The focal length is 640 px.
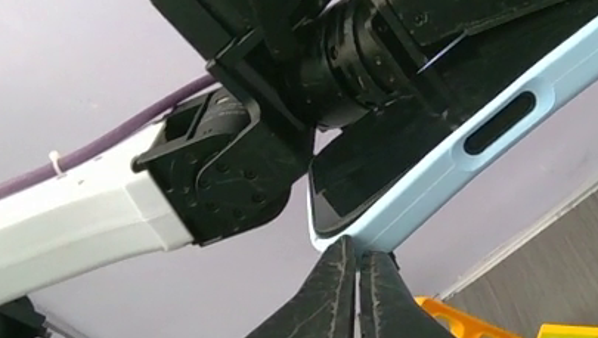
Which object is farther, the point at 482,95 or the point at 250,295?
the point at 250,295

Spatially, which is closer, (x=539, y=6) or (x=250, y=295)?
(x=539, y=6)

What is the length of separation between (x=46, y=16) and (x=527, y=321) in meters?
0.55

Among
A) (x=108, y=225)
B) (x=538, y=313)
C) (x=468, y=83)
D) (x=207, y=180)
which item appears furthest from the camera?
(x=538, y=313)

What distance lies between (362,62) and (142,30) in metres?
0.44

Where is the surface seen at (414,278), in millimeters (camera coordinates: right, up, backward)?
(147, -138, -791)

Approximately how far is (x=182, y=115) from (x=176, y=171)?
4.6 cm

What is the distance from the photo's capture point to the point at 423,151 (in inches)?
5.94

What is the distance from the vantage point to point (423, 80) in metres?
0.21

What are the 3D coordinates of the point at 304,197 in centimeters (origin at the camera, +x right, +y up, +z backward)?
(0.9, -3.3, -74.1)

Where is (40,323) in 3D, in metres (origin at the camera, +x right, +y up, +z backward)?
(-0.175, -0.106, -0.454)

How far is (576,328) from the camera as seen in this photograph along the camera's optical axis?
494 mm

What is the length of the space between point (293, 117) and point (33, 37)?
445 mm

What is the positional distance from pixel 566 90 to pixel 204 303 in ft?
2.35

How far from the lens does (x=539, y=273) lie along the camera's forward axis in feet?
2.04

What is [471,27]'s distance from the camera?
18.8 centimetres

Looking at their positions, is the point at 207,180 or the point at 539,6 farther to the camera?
the point at 207,180

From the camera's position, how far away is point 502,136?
14.1 centimetres

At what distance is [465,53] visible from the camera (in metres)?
0.20

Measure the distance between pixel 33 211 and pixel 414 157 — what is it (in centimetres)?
25.7

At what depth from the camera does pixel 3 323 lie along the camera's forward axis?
1.417 ft

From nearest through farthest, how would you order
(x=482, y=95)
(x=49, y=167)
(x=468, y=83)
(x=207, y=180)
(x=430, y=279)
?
(x=482, y=95), (x=468, y=83), (x=207, y=180), (x=49, y=167), (x=430, y=279)

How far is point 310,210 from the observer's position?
0.590 feet
